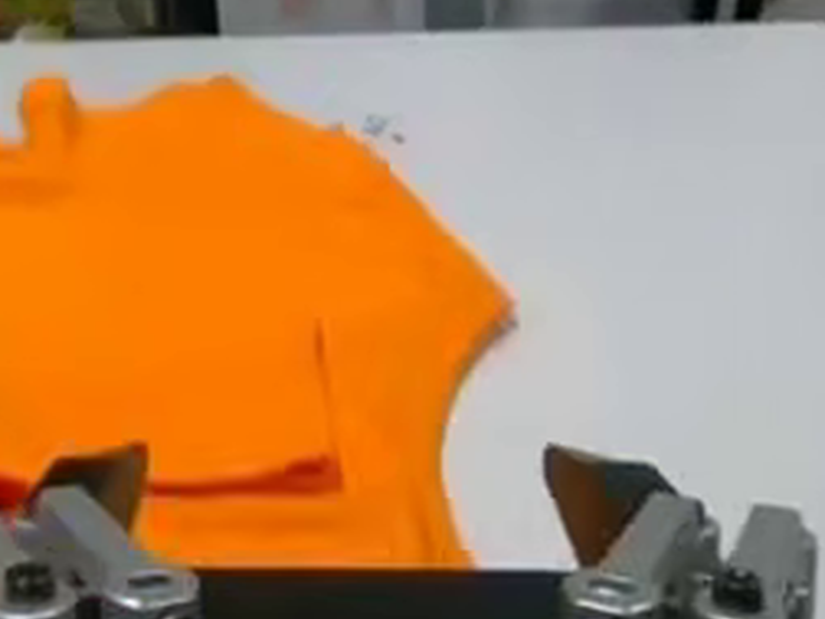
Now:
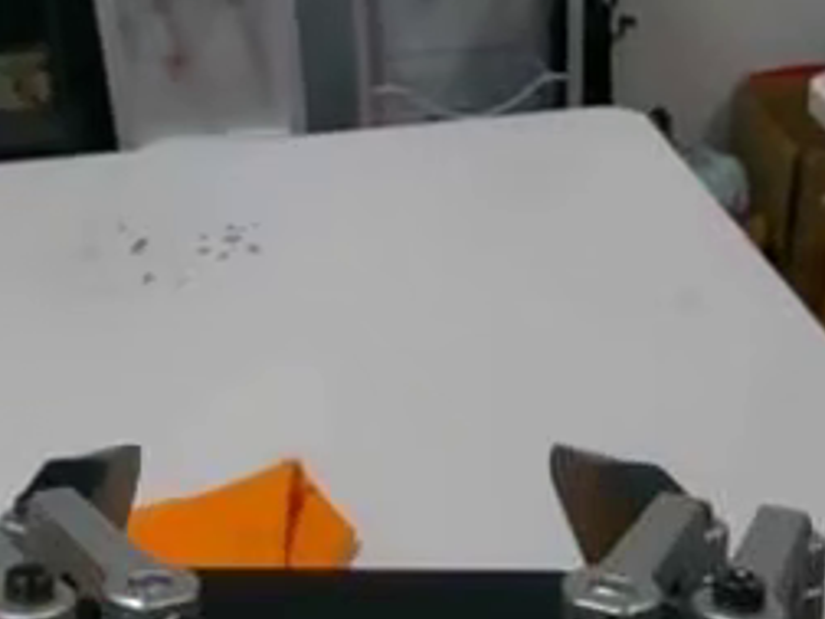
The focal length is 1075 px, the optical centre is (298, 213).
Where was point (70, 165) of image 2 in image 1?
[183, 46]
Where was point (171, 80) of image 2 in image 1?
[285, 10]
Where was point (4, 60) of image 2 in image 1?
out of view
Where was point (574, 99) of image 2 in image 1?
hidden
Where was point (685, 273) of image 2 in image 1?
out of view
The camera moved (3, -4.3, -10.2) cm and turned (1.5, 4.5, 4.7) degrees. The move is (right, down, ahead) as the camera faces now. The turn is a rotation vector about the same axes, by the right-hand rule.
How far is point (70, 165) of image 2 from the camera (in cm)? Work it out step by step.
Match in image 1: (183, 46)
Lens distortion: small
Without the rotation = (183, 46) rotated by (-1.5, -4.5, -4.7) degrees = (85, 86)
Parallax in y = 86 - 165 = -79 px
Pixels from centre = 86 - 213 = -127 px
Depth = (focal length * move down - pixels from centre * move ahead) / parallax = (1075 * (-4.3) - (-127) * (-10.2)) / (-79) = (-4622.5 - 1295.4) / (-79) = -5917.9 / (-79) = 74.9 cm
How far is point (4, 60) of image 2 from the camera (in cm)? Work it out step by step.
Match in image 1: out of view, so can't triangulate
Depth ≈ 189.1 cm
